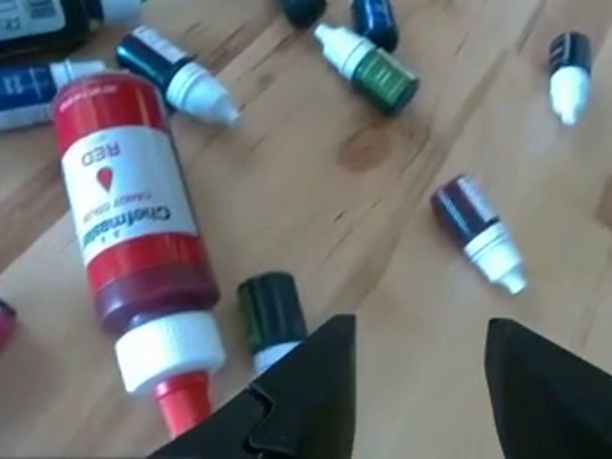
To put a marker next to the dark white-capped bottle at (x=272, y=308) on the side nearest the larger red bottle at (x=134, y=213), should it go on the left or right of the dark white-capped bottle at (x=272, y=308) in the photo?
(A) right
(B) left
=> B
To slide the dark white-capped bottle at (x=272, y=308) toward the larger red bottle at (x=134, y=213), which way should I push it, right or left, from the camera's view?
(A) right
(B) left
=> B
